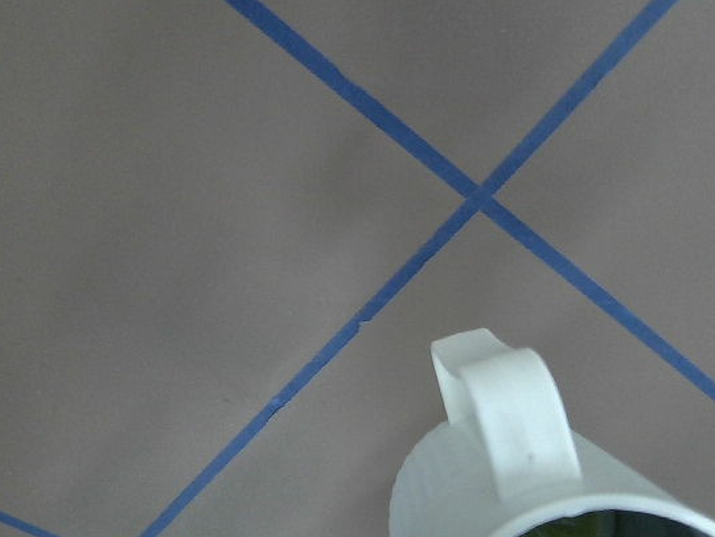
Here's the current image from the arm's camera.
camera to the surface at (140, 17) distance pls
A. 0.079 m
B. 0.151 m
C. 0.289 m
D. 0.554 m
C. 0.289 m
Where along the depth axis is the surface at (361, 73), counting from the camera?
A. 0.303 m
B. 0.503 m
C. 0.182 m
D. 0.110 m
A. 0.303 m
Judging from the image, how far is the surface at (432, 90) from the surface at (140, 17)?
A. 0.096 m
B. 0.065 m
C. 0.209 m
D. 0.142 m
D. 0.142 m
which one is more distant the surface at (70, 44) or the surface at (555, 472)
A. the surface at (70, 44)
B. the surface at (555, 472)
A. the surface at (70, 44)
So how far away from us is the surface at (432, 90) in this picture?
A. 0.307 m
B. 0.156 m
A. 0.307 m
